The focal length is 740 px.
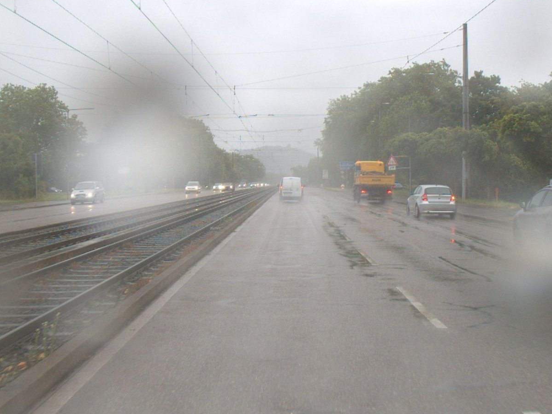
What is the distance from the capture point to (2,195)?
2409 inches

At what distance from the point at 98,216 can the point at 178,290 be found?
22.8 m

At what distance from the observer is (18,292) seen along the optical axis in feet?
36.7

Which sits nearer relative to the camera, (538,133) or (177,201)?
(538,133)

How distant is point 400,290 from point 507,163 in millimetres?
34235

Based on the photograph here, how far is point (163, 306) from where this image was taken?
927cm

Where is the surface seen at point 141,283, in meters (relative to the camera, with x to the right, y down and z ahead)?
(-2.13, 1.15, 11.97)

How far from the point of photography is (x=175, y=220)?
31.7 metres

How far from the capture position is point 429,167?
203 ft

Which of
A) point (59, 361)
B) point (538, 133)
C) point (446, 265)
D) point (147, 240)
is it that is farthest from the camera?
point (538, 133)

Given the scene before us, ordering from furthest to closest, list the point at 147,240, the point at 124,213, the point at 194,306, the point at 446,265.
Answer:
1. the point at 124,213
2. the point at 147,240
3. the point at 446,265
4. the point at 194,306

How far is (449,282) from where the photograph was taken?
37.9 ft

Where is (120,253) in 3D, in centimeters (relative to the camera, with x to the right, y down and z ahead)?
(-368, 104, 1790)

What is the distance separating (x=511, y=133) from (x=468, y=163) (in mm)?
16495

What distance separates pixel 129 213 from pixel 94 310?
2873 cm

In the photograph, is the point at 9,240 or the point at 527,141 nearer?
the point at 9,240

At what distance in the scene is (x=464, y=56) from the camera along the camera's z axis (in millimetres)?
49477

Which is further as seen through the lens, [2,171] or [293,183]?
[2,171]

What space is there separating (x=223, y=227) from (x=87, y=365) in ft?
55.8

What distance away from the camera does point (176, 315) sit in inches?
342

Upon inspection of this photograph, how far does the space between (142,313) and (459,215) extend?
24.1 meters

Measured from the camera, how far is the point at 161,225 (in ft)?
93.1

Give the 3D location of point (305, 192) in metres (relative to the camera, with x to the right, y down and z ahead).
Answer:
(2.10, -0.99, 52.84)
